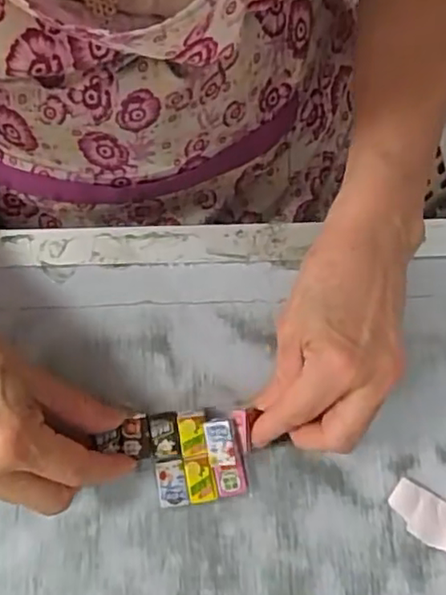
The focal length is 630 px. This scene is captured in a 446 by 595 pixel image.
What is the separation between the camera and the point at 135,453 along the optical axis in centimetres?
37.0

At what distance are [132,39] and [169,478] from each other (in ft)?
0.799

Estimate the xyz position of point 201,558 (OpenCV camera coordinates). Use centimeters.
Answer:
(-1.4, 15.3, 37.4)

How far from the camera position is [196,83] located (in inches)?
13.70

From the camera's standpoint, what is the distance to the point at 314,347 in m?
0.330

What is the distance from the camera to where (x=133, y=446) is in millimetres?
369

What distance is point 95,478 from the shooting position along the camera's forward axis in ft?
1.108

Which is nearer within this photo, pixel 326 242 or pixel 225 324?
pixel 326 242

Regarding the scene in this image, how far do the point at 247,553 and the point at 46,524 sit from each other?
0.120 meters

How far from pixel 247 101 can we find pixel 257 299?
0.404 ft

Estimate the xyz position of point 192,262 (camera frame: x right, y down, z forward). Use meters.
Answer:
(-0.021, -0.023, 0.405)

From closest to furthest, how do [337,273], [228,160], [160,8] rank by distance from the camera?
[160,8] < [337,273] < [228,160]

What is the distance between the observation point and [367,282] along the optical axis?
0.334 m

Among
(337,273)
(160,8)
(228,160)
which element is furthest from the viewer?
(228,160)

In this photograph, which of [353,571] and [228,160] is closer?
[353,571]

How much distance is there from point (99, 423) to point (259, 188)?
21.8cm

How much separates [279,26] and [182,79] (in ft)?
0.255

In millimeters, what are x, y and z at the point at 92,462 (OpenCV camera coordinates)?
(-71, 89, 339)

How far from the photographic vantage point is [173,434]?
0.373 meters

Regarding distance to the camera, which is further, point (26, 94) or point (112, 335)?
point (112, 335)

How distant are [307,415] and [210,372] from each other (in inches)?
2.99

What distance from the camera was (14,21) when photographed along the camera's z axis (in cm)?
26.4

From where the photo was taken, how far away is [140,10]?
0.928 ft
